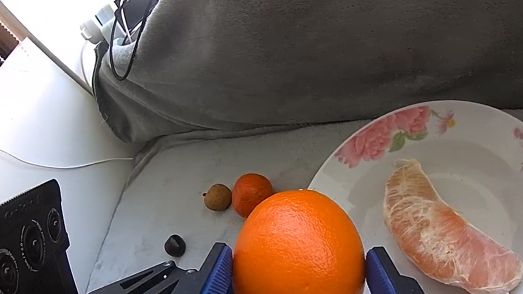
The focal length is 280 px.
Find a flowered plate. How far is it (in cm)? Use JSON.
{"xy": [484, 161], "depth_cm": 14.9}
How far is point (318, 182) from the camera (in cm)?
19.4
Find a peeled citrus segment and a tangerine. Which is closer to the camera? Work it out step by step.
Peeled citrus segment: pixel (439, 241), depth ≈ 12.7 cm
Tangerine: pixel (298, 255), depth ≈ 10.2 cm
Compare the depths: 10.2 < 12.7
Closer: tangerine
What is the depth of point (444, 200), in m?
0.161
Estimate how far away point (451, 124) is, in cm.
16.5
